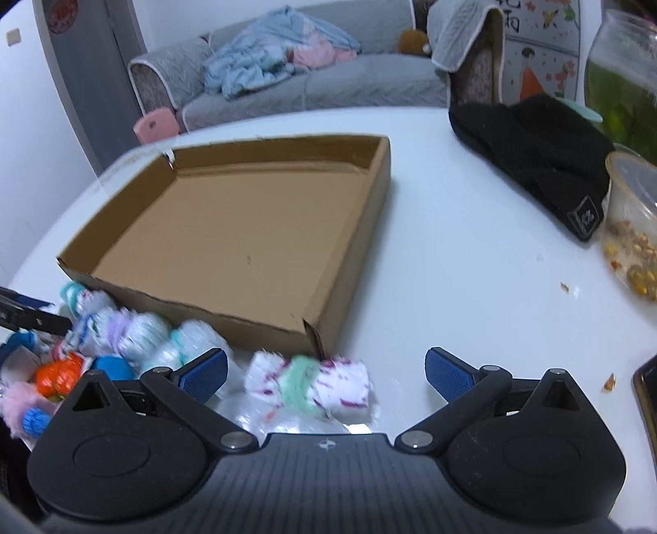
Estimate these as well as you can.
Which lies at the greater depth: pixel (401, 133) or pixel (325, 54)?
Answer:
Pixel (325, 54) sits farther back.
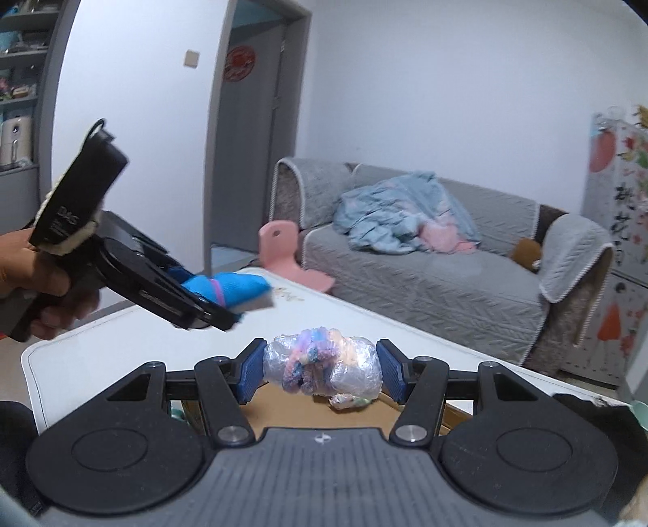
Which lies at the greater depth: pixel (98, 183) or pixel (313, 161)?
Answer:
Pixel (313, 161) sits farther back.
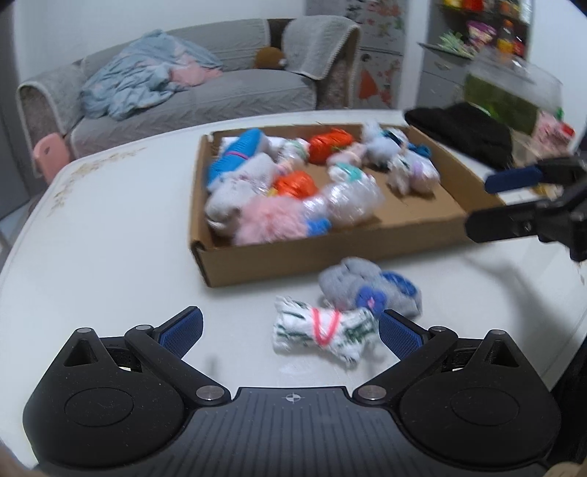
Which lies at the greater depth: pixel (422, 226) or pixel (380, 382)?
Answer:
Pixel (422, 226) sits farther back.
